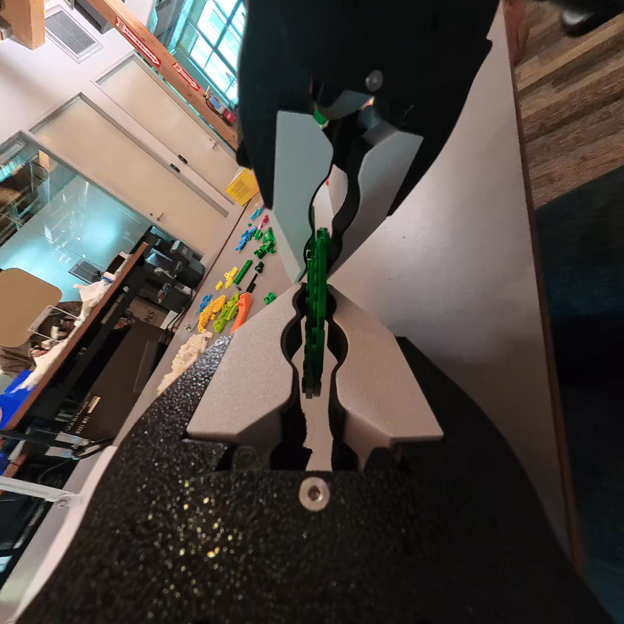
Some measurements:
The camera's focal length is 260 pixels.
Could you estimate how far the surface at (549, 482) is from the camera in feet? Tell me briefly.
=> Relative to the camera, the surface at (549, 482) sits at a depth of 0.3 ft.
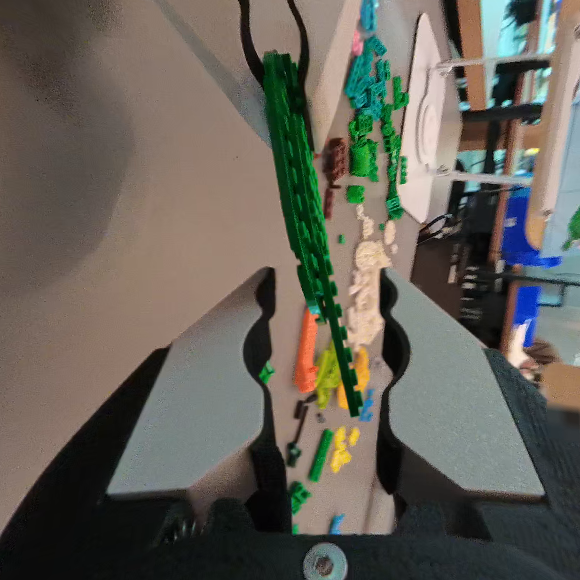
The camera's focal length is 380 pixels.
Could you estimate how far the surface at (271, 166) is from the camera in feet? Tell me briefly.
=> Relative to the camera, the surface at (271, 166) sits at a depth of 0.8 ft.
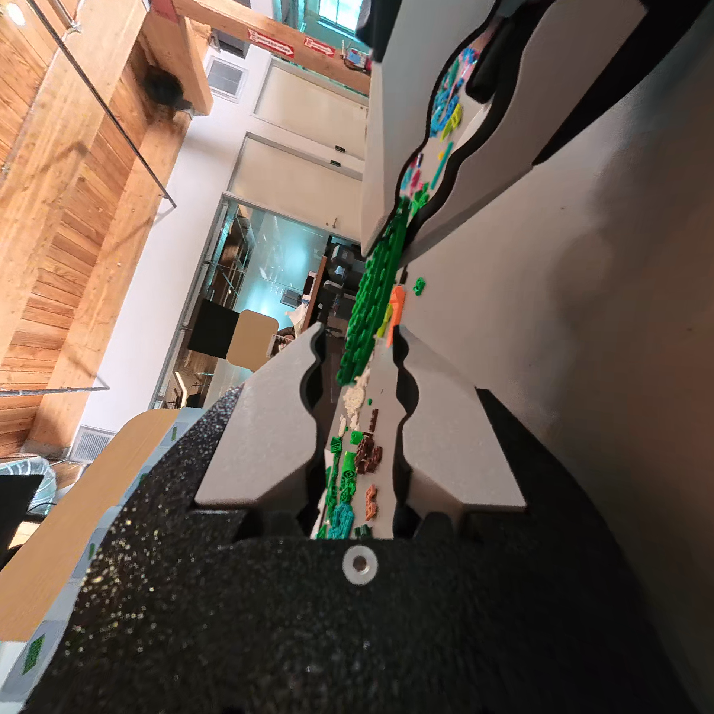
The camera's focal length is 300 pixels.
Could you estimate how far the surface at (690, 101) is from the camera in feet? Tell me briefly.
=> Relative to the camera, the surface at (690, 101) sits at a depth of 0.3 ft.
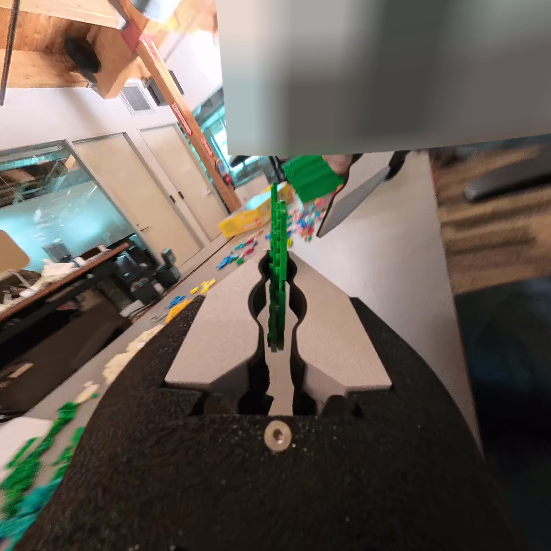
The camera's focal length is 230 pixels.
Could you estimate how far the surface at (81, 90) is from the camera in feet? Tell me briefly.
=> Relative to the camera, the surface at (81, 90) sits at a depth of 11.7 ft.
